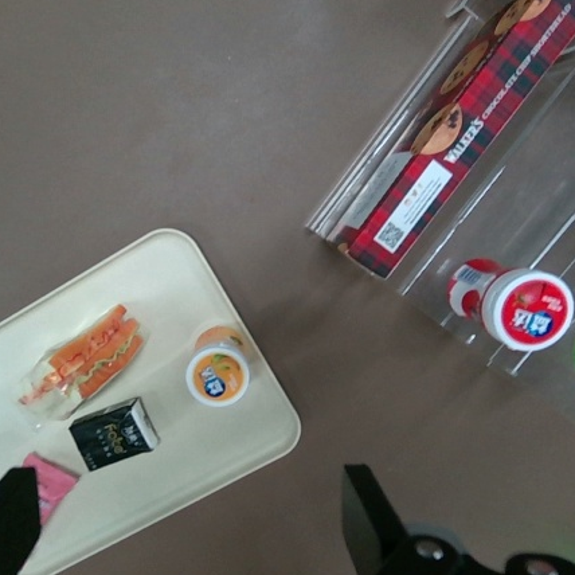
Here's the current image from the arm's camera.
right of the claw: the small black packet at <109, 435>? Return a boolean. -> False
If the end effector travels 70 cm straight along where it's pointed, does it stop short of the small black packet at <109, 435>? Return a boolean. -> False
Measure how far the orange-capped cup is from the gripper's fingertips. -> 29.0 cm.
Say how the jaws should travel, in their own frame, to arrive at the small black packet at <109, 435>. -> 11.0 cm to the left / 13.5 cm down / 34.6 cm forward.
